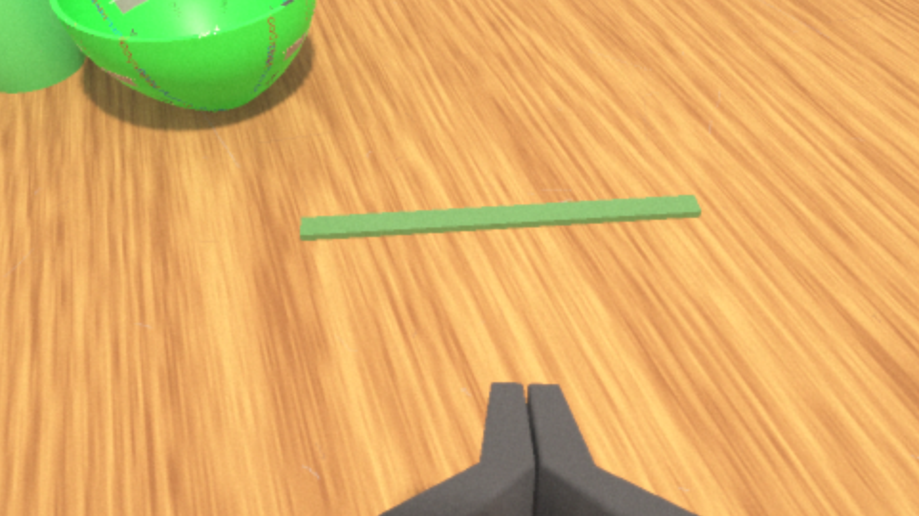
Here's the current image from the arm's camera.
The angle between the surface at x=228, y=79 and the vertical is 27 deg.
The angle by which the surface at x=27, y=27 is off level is 86 deg.
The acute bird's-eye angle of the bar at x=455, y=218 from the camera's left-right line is 4 deg.
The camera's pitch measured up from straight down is 43 deg.
